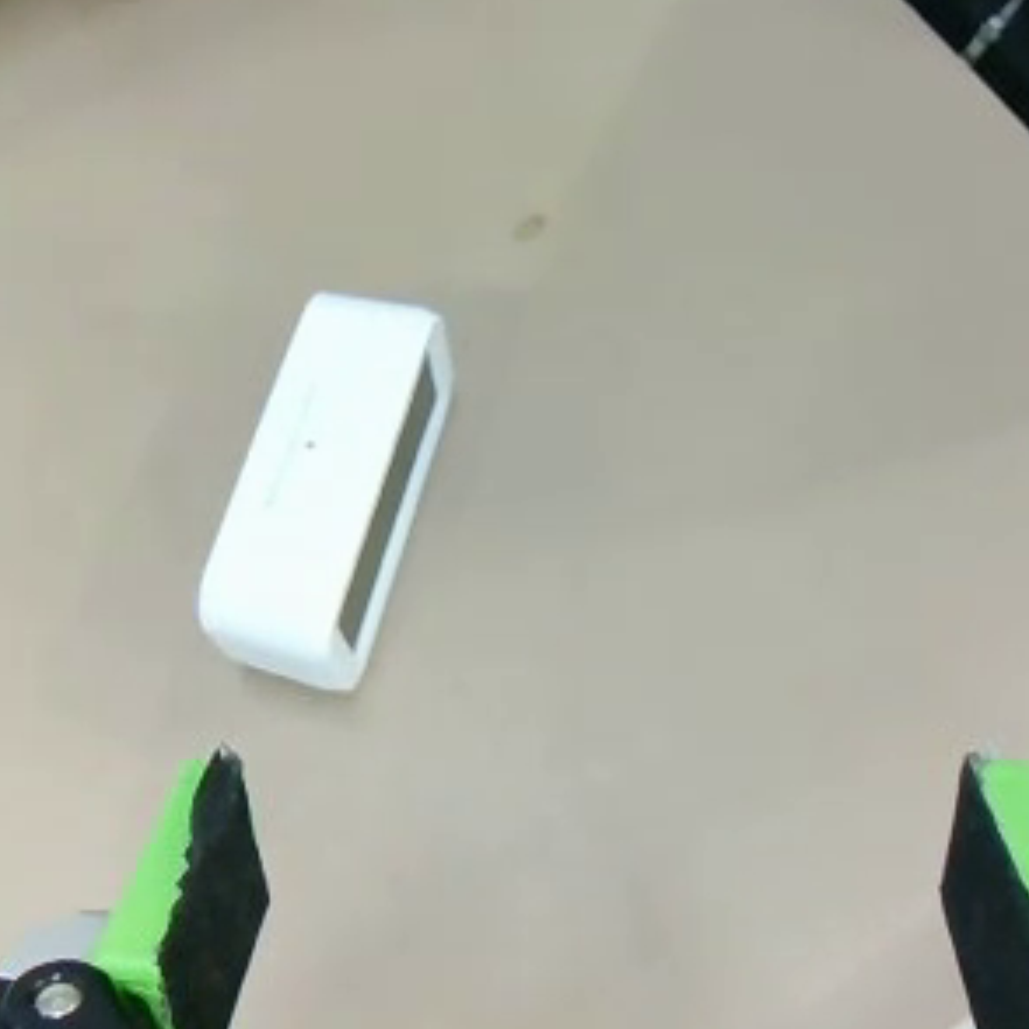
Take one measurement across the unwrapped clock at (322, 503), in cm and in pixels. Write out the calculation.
Physical size ≈ 13.8 cm
Edges: (266, 674), (390, 302)
Size in pixels = sqrt((390 - 266)^2 + (674 - 302)^2) = 392 px
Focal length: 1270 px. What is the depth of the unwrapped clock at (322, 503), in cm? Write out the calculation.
Depth = focal length * physical size / size in pixels = 1270 * 13.8 / 392 = 44.7 cm
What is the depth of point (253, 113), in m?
0.581
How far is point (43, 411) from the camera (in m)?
0.514
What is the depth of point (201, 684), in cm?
46.5
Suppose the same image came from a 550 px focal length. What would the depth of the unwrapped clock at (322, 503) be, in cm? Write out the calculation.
Depth = focal length * physical size / size in pixels = 550 * 13.8 / 392 = 19.4 cm
